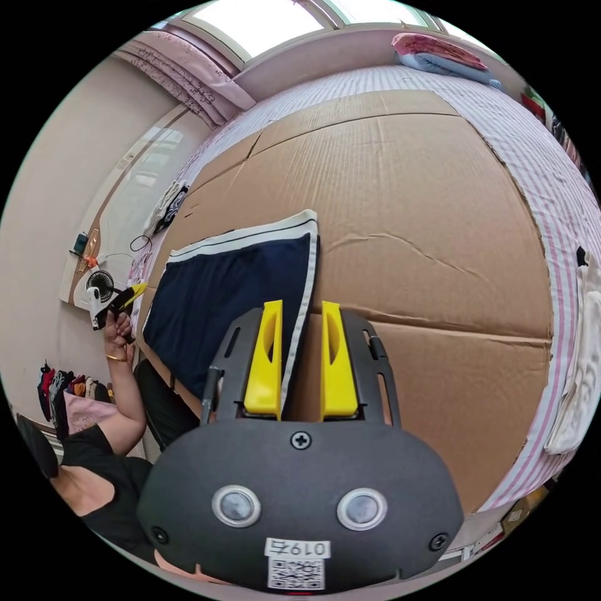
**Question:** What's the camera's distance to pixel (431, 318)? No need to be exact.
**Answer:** Approximately 28 cm

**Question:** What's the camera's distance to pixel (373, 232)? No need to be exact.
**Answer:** Approximately 38 cm

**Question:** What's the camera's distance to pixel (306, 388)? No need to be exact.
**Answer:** Approximately 38 cm

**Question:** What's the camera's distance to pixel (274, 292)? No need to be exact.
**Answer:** Approximately 44 cm

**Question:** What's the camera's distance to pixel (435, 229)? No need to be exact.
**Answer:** Approximately 30 cm

